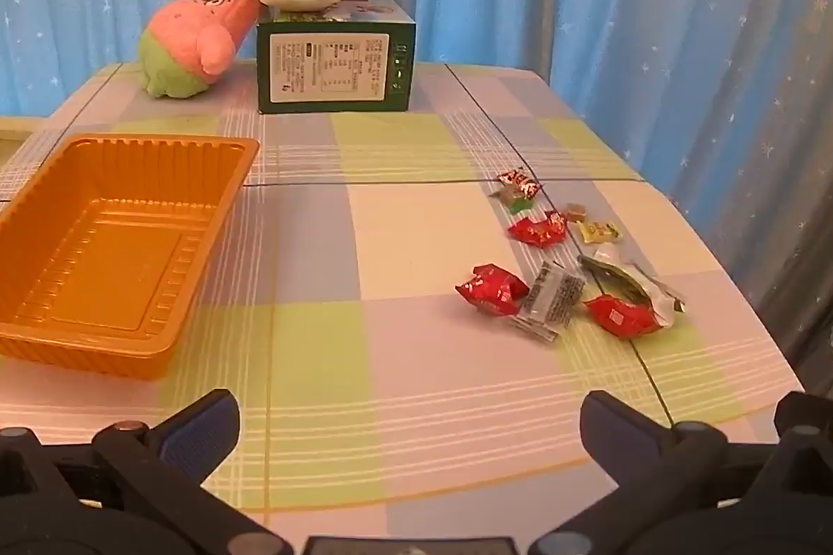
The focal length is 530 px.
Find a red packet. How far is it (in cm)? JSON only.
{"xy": [493, 289], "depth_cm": 40.4}
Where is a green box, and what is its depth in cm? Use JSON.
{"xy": [347, 56], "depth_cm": 63.7}
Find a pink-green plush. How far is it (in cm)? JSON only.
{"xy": [190, 40], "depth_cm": 62.4}
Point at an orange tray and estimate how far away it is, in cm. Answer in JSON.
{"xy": [88, 270], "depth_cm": 40.8}
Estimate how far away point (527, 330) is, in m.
0.411
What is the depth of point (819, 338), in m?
1.106
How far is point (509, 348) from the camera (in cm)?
40.0
